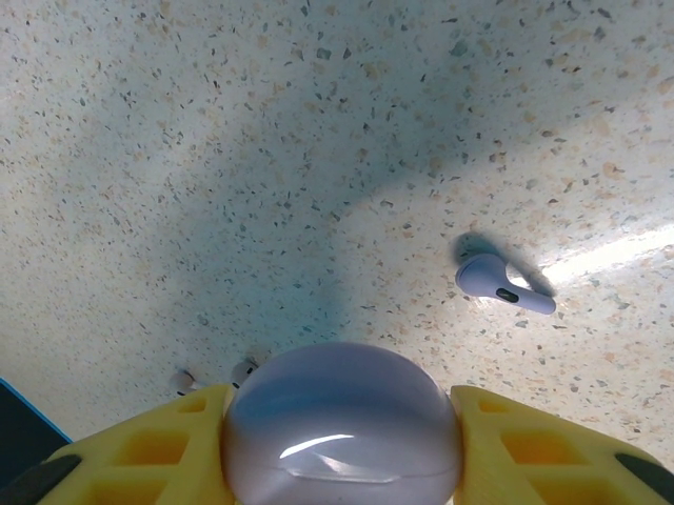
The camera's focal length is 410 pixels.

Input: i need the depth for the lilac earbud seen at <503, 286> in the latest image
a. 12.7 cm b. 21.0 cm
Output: a.
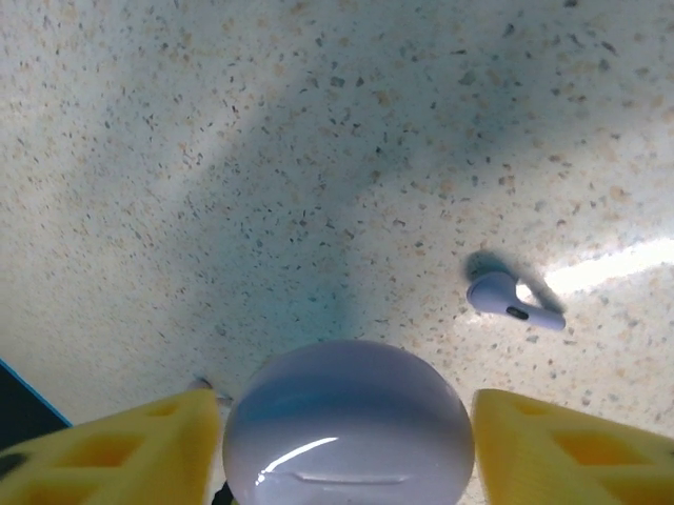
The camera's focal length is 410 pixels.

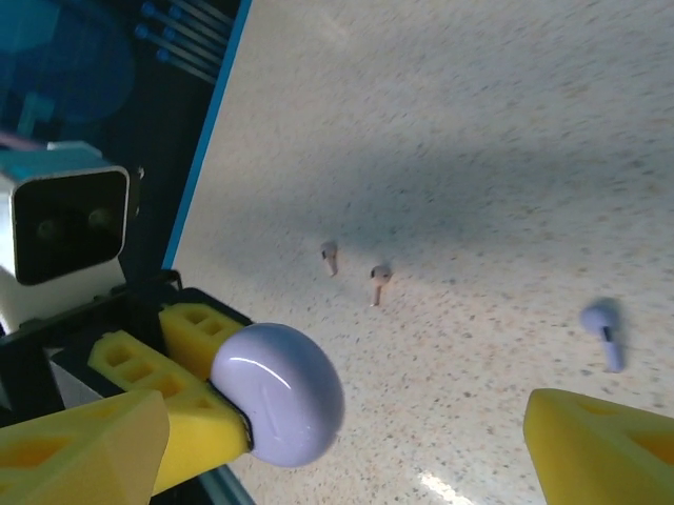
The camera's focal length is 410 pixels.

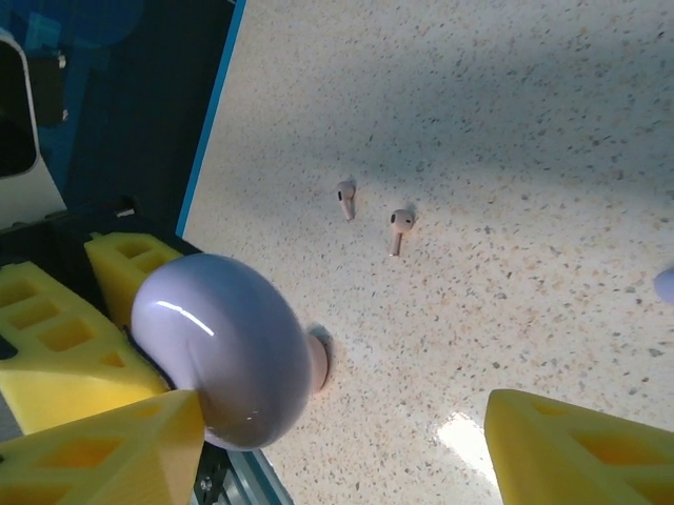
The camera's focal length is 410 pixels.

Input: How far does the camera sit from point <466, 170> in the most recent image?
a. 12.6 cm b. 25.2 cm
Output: b.
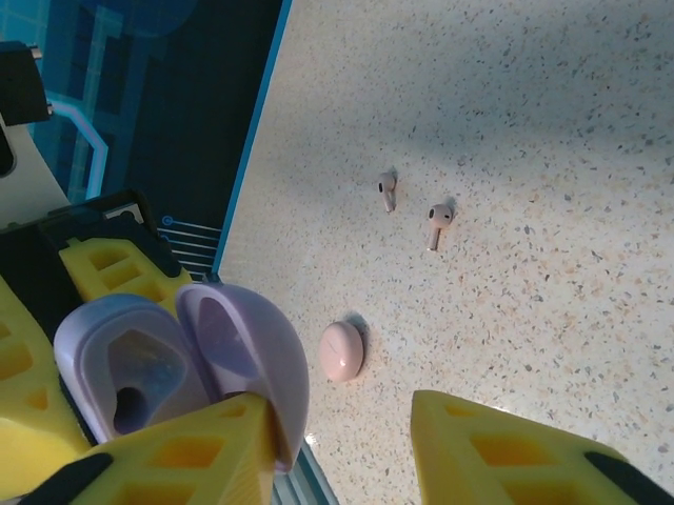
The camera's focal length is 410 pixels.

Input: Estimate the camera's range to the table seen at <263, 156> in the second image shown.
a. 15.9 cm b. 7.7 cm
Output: a.
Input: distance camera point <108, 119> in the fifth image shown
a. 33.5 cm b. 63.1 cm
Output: b.
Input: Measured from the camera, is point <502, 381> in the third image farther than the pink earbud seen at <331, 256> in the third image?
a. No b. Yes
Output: a.
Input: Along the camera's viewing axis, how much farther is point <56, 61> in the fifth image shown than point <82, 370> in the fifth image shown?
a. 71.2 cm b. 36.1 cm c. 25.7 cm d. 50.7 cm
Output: d.
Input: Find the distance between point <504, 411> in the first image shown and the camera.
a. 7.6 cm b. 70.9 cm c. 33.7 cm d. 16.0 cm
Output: a.
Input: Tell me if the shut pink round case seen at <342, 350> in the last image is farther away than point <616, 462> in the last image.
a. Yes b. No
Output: a.
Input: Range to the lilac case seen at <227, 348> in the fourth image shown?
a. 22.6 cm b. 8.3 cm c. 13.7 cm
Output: b.
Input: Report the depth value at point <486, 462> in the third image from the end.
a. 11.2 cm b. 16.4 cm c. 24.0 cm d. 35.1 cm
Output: c.
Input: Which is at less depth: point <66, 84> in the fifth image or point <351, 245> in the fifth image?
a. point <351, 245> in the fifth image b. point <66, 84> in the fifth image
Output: a.
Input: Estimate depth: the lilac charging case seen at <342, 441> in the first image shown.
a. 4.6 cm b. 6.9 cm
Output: b.
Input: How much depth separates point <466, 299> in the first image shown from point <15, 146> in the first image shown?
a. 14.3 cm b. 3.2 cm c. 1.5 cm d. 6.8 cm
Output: d.
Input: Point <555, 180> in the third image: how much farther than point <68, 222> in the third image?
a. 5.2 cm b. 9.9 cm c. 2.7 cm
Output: b.
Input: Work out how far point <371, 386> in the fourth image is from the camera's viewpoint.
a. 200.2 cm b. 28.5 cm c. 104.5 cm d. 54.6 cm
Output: b.
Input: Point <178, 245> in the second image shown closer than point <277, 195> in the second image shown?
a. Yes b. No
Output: b.
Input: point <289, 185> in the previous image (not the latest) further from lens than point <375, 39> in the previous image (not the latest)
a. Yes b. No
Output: a.
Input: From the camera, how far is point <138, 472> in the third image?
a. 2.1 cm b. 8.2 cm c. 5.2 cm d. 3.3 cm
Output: b.
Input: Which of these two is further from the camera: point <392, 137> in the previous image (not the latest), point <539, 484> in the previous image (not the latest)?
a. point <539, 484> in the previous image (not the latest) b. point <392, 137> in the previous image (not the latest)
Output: b.
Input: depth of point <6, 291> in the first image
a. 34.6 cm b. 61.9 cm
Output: a.
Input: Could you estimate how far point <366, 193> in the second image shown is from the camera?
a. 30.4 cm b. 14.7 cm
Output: b.
